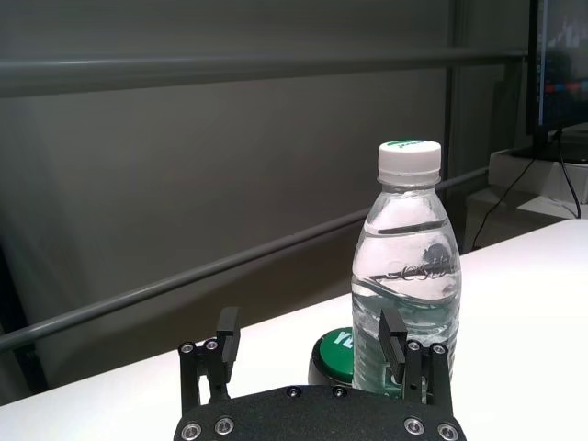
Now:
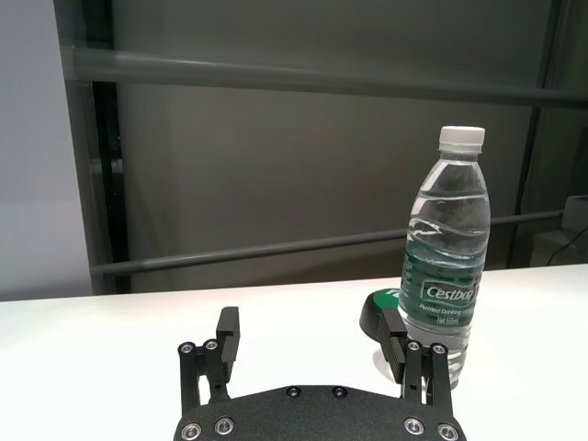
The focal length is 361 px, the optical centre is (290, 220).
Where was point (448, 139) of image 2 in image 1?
[392, 167]
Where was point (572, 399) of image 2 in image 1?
out of view
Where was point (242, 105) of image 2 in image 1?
[131, 108]
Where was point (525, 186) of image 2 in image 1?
[449, 147]
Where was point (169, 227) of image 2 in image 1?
[70, 269]
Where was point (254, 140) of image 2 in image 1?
[155, 147]
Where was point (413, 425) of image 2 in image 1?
on the gripper
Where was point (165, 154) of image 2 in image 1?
[43, 184]
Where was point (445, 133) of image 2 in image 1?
[385, 158]
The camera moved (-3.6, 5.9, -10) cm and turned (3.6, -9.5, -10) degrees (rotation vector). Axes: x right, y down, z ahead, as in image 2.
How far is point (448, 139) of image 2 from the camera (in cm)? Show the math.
Same point in image 1: (392, 167)
Lens distortion: small
Corrected for the turn = (392, 167) rotated by (-3.6, 9.5, 10) degrees = (466, 212)
Parallax in y = 212 − 139 = 73 px
Pixels from centre = 212 − 220 = -8 px
Depth = (focal length × move down − pixels from centre × move ahead) / parallax = (361 × 5.9 − (-8) × (-10)) / 73 = (2129.9 − 80) / 73 = 2049.9 / 73 = 28.1 cm
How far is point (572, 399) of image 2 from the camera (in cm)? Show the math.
Same point in image 1: out of view, so can't triangulate
Estimated depth ≈ 31.5 cm
